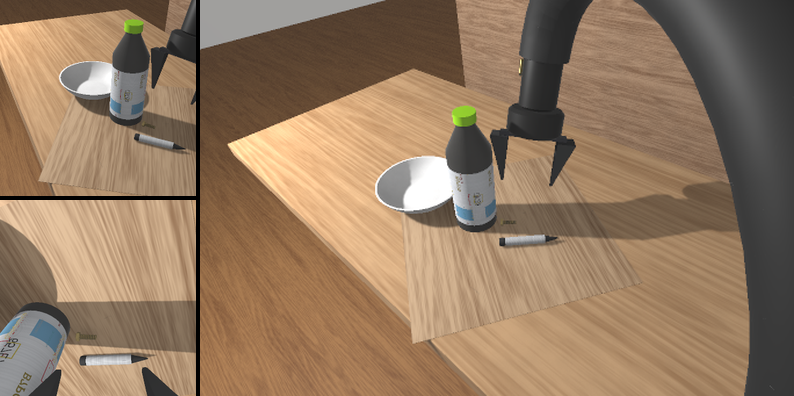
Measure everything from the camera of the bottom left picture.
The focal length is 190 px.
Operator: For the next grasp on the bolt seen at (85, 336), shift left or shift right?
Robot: left
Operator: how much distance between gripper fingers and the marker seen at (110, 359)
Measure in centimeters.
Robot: 7.8 centimeters
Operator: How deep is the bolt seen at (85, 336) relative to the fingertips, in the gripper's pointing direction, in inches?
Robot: 2.6 inches
